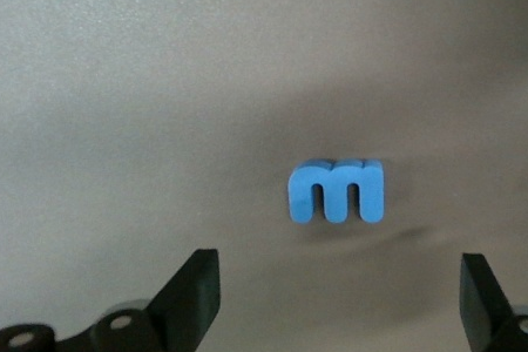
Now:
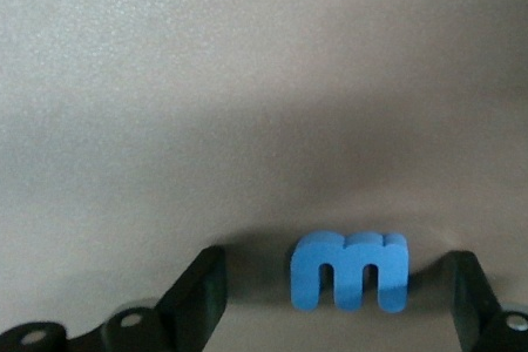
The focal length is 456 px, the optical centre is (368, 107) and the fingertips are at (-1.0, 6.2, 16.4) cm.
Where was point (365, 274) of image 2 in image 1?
[349, 191]
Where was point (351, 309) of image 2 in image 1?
[338, 220]
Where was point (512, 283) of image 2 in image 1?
[470, 198]
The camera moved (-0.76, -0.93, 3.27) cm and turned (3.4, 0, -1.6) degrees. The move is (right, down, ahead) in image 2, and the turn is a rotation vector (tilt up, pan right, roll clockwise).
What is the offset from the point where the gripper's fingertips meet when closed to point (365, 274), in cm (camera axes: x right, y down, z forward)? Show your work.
Same point in image 1: (349, 191)
Lens distortion: small
Corrected for the turn = (349, 191) rotated by (-3.4, 0, 1.6) degrees = (346, 219)
Parallax in y = 219 − 274 = -55 px
Pixels from centre = 219 − 107 = 112 px
Depth = (focal length × move down − pixels from centre × move ahead) ÷ parallax = (456 × (-0.93) − 112 × 3.27) ÷ (-55) = (-424.08 − 366.24) ÷ (-55) = -790.32 ÷ (-55) = 14.4 cm
Right of the camera = (x − centre x) × depth ÷ focal length = (365 − 368) × 14.4 ÷ 456 = -0.1 cm
Down from the camera = (y − centre y) × depth ÷ focal length = (274 − 107) × 14.4 ÷ 456 = 5.3 cm
Offset = (right, down, depth) − fingertips = (-0.1, 5.3, 14.4) − (-1.0, 6.2, 16.4) = (0.9, -0.9, -2.0) cm
Would the fingertips close on that exact spot? maybe
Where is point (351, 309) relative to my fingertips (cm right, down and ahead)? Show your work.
Same point in image 1: (338, 220)
Lens distortion: small
Corrected for the turn = (338, 220) rotated by (-3.4, 0, 1.6) degrees = (334, 248)
Parallax in y = 248 − 309 = -61 px
Pixels from centre = 248 − 107 = 141 px
Depth = (focal length × move down − pixels from centre × move ahead) ÷ parallax = (456 × (-0.93) − 141 × 3.27) ÷ (-61) = (-424.08 − 461.07) ÷ (-61) = -885.15 ÷ (-61) = 14.5 cm
Right of the camera = (x − centre x) × depth ÷ focal length = (351 − 368) × 14.5 ÷ 456 = -0.5 cm
Down from the camera = (y − centre y) × depth ÷ focal length = (309 − 107) × 14.5 ÷ 456 = 6.4 cm
Offset = (right, down, depth) − fingertips = (-0.5, 6.4, 14.5) − (-1.0, 6.2, 16.4) = (0.5, 0.2, -1.9) cm
Would the fingertips close on that exact spot? yes
